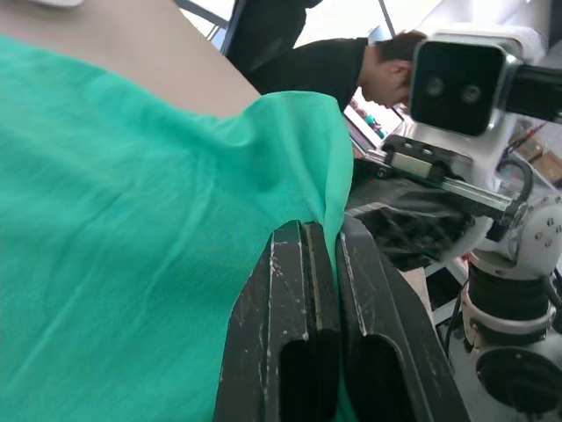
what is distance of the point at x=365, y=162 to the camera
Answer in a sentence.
The camera sees the point at x=365, y=162 at a depth of 17.0 centimetres.
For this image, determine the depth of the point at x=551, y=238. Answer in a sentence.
Measured from the camera, the point at x=551, y=238 is 22.7 centimetres away.
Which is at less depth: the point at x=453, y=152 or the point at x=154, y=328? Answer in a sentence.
Between the point at x=154, y=328 and the point at x=453, y=152, the nearer to the camera turns out to be the point at x=154, y=328.
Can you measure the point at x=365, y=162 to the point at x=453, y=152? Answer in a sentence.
distance from the point at x=365, y=162 to the point at x=453, y=152 is roughly 4.0 centimetres
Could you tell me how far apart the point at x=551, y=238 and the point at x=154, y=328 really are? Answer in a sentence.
Measured point to point, the point at x=551, y=238 and the point at x=154, y=328 are 25.4 centimetres apart.
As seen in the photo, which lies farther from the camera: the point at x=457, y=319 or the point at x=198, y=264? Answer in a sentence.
Of the point at x=457, y=319 and the point at x=198, y=264, the more distant from the viewpoint is the point at x=457, y=319.
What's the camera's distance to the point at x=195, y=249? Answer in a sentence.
The distance between the camera and the point at x=195, y=249 comes out to 10.7 centimetres.
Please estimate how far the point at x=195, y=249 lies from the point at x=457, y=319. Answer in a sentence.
The estimated distance from the point at x=457, y=319 to the point at x=195, y=249 is 28.7 centimetres.
